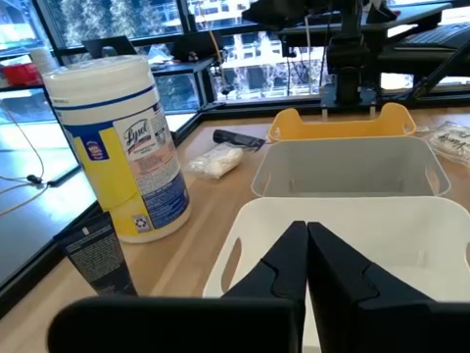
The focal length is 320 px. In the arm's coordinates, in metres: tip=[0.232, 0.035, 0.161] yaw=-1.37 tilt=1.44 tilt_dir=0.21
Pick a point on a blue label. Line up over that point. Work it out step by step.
Blue label: pixel (166, 201)
Spot straight below the gripper: below the image
Gap right in the image ≈ -0.158 m
Gap up in the image ≈ 0.247 m
Image right, in the arm's axes = (cos(yaw), sin(yaw)) = (cos(-1.37), sin(-1.37)) = (0.199, -0.980)
Image up, in the arm's axes = (-sin(yaw), cos(yaw)) = (0.980, 0.199)
Move = gap right × image right + gap up × image up = -0.158 × (0.199, -0.980) + 0.247 × (0.980, 0.199) = (0.211, 0.204) m
Goal = tip + move = (0.232, 0.035) + (0.211, 0.204) = (0.443, 0.239) m
Length of the move = √(0.211² + 0.204²) = 0.293 m
Already lined up (within 0.02 m)? 0.293 ≥ 0.02, so no
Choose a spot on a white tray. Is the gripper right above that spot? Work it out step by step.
White tray: pixel (412, 233)
Spot straight below the gripper: below the image
Gap right in the image ≈ 0.104 m
Gap up in the image ≈ 0.145 m
Image right, in the arm's axes = (cos(yaw), sin(yaw)) = (cos(-1.37), sin(-1.37)) = (0.199, -0.980)
Image up, in the arm's axes = (-sin(yaw), cos(yaw)) = (0.980, 0.199)
Move = gap right × image right + gap up × image up = 0.104 × (0.199, -0.980) + 0.145 × (0.980, 0.199) = (0.163, -0.073) m
Goal = tip + move = (0.232, 0.035) + (0.163, -0.073) = (0.395, -0.038) m
Length of the move = √(0.163² + (-0.073)²) = 0.179 m
Lined up (within 0.02 m)? 0.179 ≥ 0.02, so no
